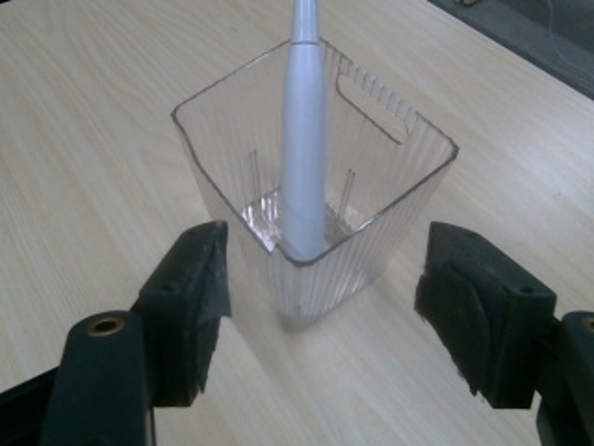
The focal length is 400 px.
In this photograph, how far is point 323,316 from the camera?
250 mm

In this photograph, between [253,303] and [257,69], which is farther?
[253,303]

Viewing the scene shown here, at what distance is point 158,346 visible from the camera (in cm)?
6.9

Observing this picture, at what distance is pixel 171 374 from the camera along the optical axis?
0.230 ft

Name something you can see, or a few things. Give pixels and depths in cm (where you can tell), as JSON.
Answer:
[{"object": "white toothbrush", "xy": [301, 140], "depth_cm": 20.4}, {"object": "clear ribbed plastic cup", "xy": [323, 192]}]

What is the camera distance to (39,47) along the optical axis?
389mm

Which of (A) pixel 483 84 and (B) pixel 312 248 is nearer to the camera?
(B) pixel 312 248

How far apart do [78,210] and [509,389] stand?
0.973ft

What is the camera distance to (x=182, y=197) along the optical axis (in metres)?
0.299

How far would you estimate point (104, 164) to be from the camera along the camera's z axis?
31.4 cm

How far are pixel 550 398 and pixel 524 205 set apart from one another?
270mm

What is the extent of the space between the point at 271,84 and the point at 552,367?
19.9cm

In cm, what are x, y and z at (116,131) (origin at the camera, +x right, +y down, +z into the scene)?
(-15.1, -7.7, 33.3)

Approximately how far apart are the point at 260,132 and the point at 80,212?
14.9 centimetres

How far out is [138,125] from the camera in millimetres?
336

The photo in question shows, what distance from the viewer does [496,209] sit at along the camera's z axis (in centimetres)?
30.0

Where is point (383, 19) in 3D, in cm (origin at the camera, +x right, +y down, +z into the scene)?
(9.1, -21.5, 42.6)

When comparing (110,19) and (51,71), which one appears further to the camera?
(110,19)
